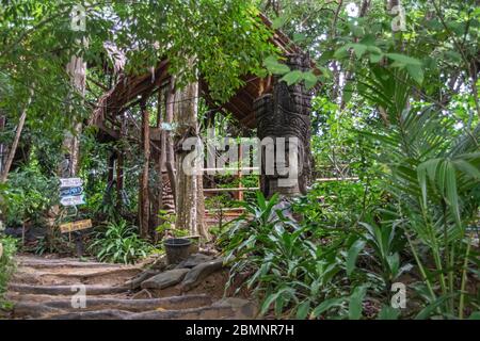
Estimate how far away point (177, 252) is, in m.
4.66
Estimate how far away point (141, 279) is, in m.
4.58
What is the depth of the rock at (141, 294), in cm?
414.1
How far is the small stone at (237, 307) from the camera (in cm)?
296.9
